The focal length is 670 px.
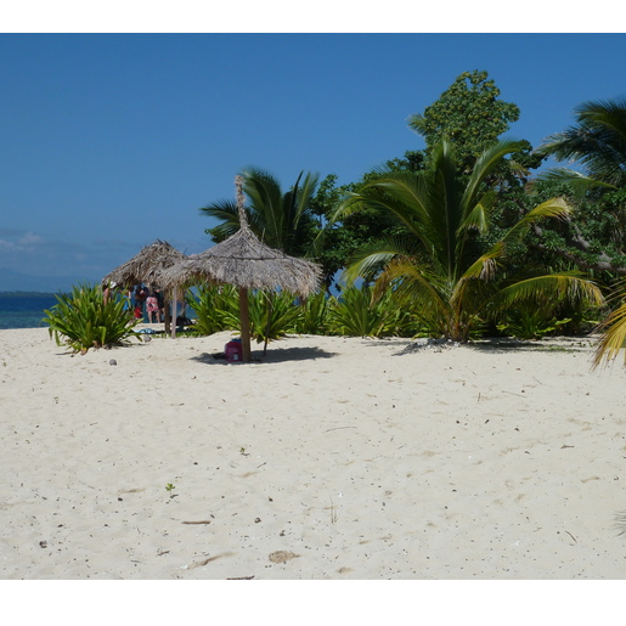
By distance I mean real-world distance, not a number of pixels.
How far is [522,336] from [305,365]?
5496mm

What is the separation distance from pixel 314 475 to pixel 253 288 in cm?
504

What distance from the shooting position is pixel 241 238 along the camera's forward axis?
10.5 metres

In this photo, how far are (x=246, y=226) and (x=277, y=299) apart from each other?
2.42 m

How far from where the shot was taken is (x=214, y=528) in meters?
4.17

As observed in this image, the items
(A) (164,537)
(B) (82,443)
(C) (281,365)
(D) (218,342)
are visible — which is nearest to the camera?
(A) (164,537)

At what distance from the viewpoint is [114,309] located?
12.3m

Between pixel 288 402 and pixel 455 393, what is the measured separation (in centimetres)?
190

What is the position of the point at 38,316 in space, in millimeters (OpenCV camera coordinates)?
(-20815, 273, 50828)

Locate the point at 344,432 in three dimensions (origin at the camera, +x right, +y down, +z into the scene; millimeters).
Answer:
(296, 1112, 6235)

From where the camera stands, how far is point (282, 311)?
42.3ft

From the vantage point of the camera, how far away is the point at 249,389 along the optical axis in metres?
8.20

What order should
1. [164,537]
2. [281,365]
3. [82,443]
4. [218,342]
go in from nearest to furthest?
1. [164,537]
2. [82,443]
3. [281,365]
4. [218,342]

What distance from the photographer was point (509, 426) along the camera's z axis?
20.0 feet

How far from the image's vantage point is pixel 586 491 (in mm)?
4530

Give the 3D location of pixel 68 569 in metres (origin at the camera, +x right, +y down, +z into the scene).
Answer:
(-1.31, 1.38, 3.61)

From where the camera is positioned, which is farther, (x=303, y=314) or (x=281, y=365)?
(x=303, y=314)

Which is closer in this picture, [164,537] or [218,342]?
[164,537]

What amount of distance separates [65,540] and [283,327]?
9268 millimetres

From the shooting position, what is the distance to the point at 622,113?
1380 cm

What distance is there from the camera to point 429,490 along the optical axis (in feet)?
15.4

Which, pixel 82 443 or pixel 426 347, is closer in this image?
pixel 82 443

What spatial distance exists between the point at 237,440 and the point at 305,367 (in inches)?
149
